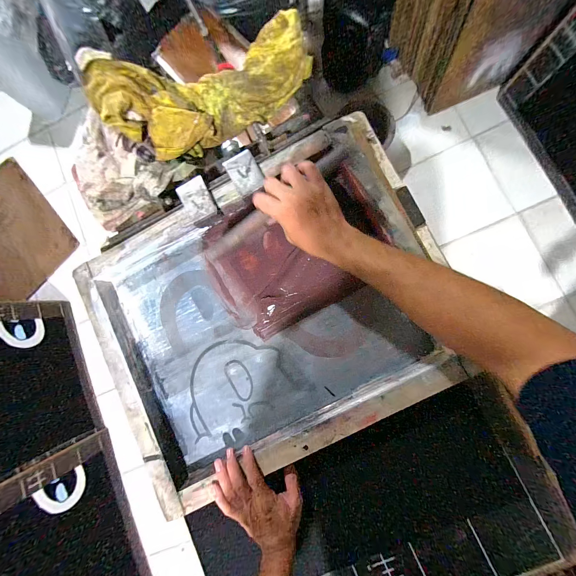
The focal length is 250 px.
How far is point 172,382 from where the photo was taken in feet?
1.578

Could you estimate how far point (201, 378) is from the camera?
0.477 m

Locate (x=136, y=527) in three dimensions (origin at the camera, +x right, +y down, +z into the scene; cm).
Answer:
(-72.8, 115.1, 121.0)

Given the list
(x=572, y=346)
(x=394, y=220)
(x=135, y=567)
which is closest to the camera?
(x=572, y=346)

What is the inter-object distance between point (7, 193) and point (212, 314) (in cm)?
181.8

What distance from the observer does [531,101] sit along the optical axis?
39.64 inches

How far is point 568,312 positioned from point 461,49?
1.119 meters

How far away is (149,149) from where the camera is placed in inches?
18.76

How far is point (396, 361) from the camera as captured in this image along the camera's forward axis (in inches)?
16.96

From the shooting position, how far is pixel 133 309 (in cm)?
50.6

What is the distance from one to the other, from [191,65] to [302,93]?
0.594m

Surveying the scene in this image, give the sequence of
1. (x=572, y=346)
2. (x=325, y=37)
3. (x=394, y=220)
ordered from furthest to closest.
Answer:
(x=325, y=37) → (x=394, y=220) → (x=572, y=346)

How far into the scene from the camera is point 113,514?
1.195 m

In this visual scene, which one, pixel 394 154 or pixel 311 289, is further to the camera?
pixel 394 154

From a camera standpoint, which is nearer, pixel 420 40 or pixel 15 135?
pixel 420 40

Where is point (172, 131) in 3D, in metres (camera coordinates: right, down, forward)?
(-0.209, -0.282, 0.454)

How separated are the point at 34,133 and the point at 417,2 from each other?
1.950m

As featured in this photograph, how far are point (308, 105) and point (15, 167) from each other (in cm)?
169.2

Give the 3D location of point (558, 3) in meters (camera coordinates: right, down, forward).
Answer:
(0.873, -0.917, 0.812)

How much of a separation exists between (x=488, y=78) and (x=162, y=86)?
4.349 ft

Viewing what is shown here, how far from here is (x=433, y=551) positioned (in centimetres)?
39.9

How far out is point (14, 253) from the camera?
4.411 ft

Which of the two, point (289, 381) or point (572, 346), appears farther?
point (289, 381)
